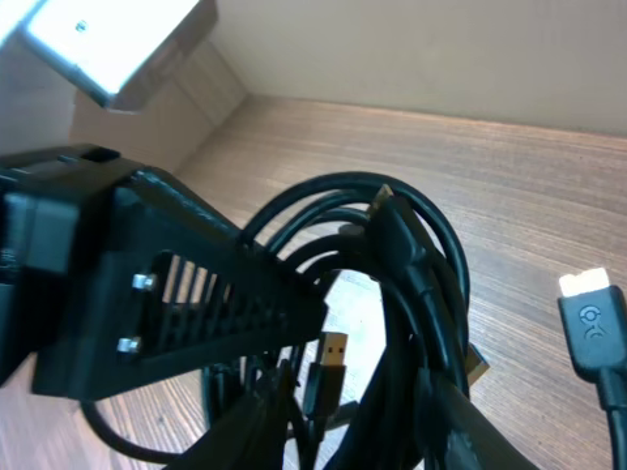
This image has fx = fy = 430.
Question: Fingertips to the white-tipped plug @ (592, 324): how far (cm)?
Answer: 5.9

